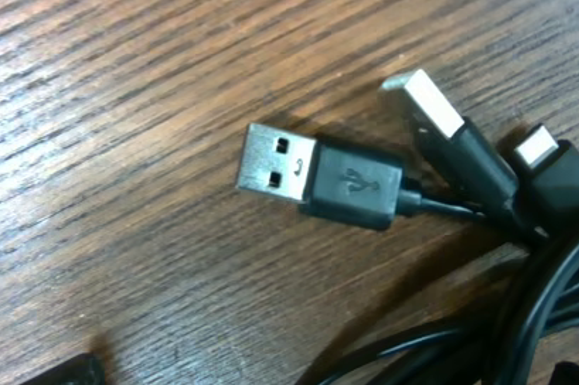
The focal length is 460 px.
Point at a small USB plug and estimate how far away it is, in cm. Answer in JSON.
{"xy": [341, 177], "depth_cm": 8.4}
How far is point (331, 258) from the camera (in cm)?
9.9
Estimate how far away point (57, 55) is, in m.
0.079
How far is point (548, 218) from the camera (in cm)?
9.2
